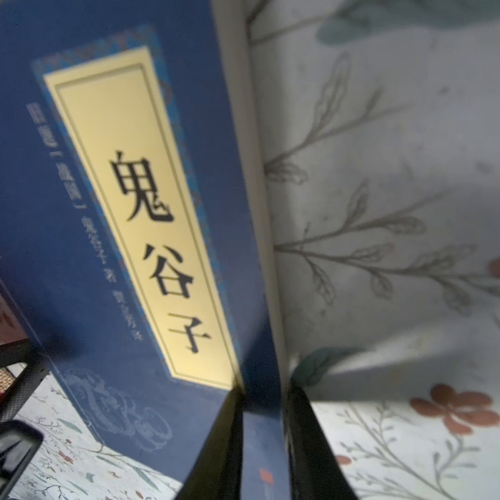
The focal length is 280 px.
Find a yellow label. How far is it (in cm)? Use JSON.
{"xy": [141, 216], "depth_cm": 7.3}
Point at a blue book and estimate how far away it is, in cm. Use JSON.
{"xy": [11, 172], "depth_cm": 8.5}
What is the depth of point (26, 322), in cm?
12.7
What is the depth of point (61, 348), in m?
0.13
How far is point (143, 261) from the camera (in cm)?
8.0
